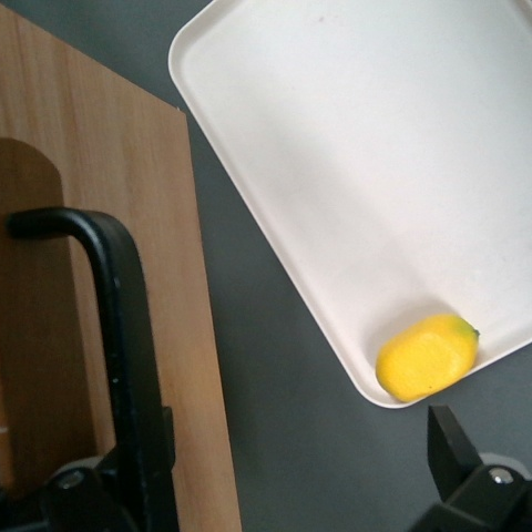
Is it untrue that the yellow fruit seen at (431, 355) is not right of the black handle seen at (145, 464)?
yes
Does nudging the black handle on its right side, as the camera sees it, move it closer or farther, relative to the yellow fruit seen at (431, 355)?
farther
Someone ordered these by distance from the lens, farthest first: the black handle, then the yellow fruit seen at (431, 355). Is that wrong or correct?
wrong
